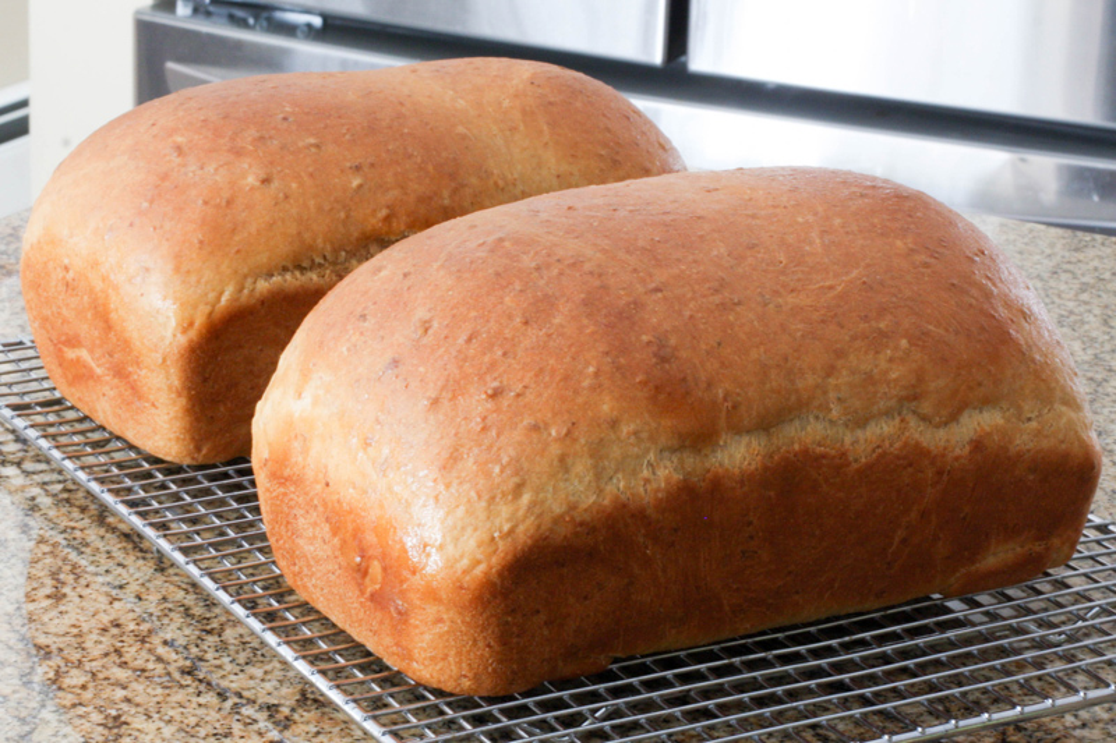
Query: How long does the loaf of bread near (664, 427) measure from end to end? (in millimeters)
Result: Best guess, 220 millimeters.
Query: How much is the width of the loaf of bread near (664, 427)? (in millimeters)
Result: roughly 124 millimeters
